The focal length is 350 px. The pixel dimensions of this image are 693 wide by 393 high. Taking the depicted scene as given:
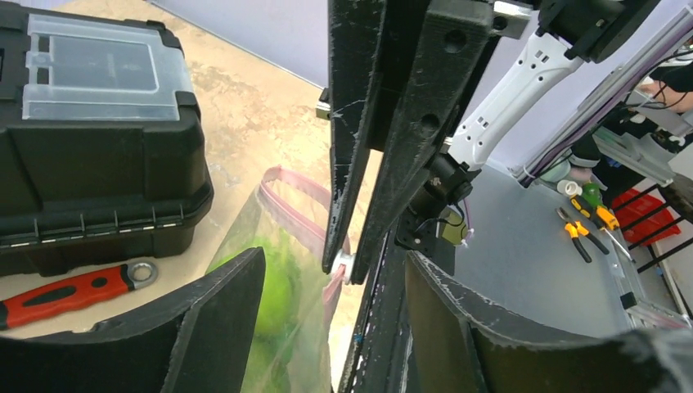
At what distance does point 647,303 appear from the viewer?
0.688m

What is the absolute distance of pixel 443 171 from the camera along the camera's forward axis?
54.5cm

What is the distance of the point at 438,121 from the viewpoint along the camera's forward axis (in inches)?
5.48

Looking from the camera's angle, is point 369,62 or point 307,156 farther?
point 307,156

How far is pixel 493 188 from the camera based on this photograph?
2.604 ft

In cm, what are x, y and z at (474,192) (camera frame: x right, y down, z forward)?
(27.6, -0.8, 75.6)

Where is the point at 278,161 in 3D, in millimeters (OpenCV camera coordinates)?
(-116, -60, 609)

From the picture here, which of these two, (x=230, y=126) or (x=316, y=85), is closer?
(x=230, y=126)

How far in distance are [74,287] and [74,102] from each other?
20.3 centimetres

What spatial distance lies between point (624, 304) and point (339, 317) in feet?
2.028

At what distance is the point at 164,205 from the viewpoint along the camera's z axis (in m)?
0.345

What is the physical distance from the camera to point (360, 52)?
0.441ft

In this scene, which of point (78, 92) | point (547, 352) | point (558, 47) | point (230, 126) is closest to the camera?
point (547, 352)

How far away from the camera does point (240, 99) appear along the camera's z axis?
26.74 inches

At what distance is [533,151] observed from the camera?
83.5 centimetres

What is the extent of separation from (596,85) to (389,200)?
31.81 inches

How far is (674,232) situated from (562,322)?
2120mm
